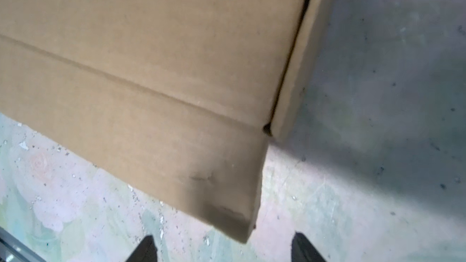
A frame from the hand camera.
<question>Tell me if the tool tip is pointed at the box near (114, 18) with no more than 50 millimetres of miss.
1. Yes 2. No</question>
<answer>2</answer>
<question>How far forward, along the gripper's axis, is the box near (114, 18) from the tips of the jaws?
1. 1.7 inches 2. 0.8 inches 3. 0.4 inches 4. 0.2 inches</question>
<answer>1</answer>
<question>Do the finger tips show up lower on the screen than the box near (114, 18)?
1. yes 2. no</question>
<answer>1</answer>
